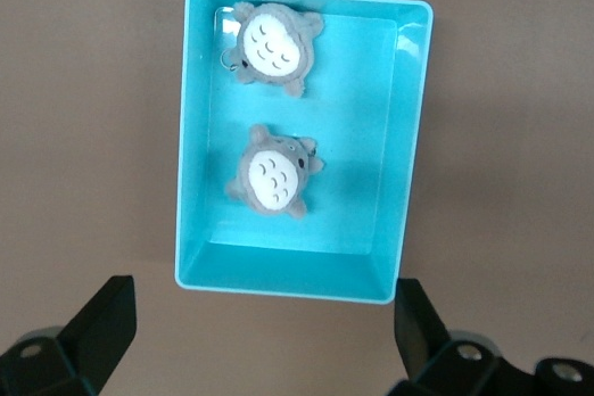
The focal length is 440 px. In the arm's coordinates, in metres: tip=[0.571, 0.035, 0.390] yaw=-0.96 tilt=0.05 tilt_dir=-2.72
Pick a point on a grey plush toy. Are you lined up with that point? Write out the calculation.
Grey plush toy: pixel (278, 165)
Spot straight below the gripper: (286, 152)
Offset right in the image ≈ -0.009 m
Offset up in the image ≈ -0.013 m
Image right, in the arm's axes = (cos(yaw), sin(yaw)) = (cos(-0.96), sin(-0.96)) = (0.574, -0.819)
Image up, in the arm's axes = (-sin(yaw), cos(yaw)) = (0.819, 0.574)
Move = offset right · image right + offset up · image up = -0.009 · (0.574, -0.819) + (-0.013) · (0.819, 0.574) = (-0.016, 0.000) m
New position = tip + move = (0.571, 0.035) + (-0.016, 0.000) = (0.555, 0.035) m
Length of the move = √((-0.016)² + 0.000²) = 0.016 m
Lined up (within 0.02 m)? 0.016 < 0.02, so yes
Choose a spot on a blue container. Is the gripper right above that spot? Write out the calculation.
Blue container: pixel (359, 106)
Spot straight below the gripper: (286, 152)
Offset right in the image ≈ 0.090 m
Offset up in the image ≈ 0.046 m
Image right, in the arm's axes = (cos(yaw), sin(yaw)) = (cos(-0.96), sin(-0.96)) = (0.574, -0.819)
Image up, in the arm's axes = (-sin(yaw), cos(yaw)) = (0.819, 0.574)
Move = offset right · image right + offset up · image up = 0.090 · (0.574, -0.819) + 0.046 · (0.819, 0.574) = (0.089, -0.047) m
New position = tip + move = (0.571, 0.035) + (0.089, -0.047) = (0.660, -0.012) m
Length of the move = √(0.089² + (-0.047)²) = 0.101 m
Lined up (within 0.02 m)? 0.101 ≥ 0.02, so no
